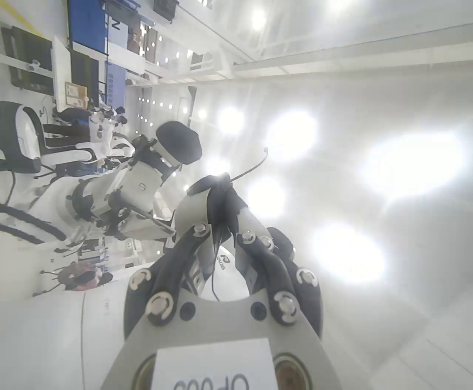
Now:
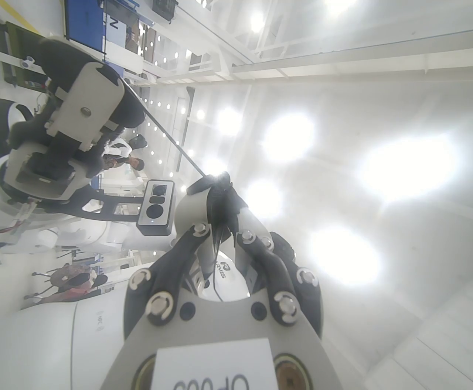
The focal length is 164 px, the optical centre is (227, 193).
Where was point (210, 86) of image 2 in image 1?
[212, 85]
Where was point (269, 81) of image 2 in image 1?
[270, 79]
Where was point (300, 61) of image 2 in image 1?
[302, 59]
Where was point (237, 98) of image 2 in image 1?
[239, 97]
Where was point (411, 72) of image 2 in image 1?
[416, 67]
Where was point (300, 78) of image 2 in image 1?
[302, 75]
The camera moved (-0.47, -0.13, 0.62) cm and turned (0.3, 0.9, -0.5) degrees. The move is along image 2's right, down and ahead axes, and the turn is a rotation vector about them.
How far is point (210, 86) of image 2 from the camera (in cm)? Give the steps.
Same point in image 1: (212, 85)
Lens distortion: small
With the camera's turn undone = (212, 85) rotated by (-0.3, -0.9, 0.5) degrees = (210, 86)
Parallax in x = 210 - 210 = 0 px, too small to triangulate
Depth ~ 430.5 cm
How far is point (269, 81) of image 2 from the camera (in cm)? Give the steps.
Same point in image 1: (270, 79)
Lens distortion: small
With the camera's turn undone = (270, 79) rotated by (-0.3, -0.9, 0.5) degrees = (268, 81)
Parallax in x = 268 - 269 = -1 px, too small to triangulate
Depth ~ 287.4 cm
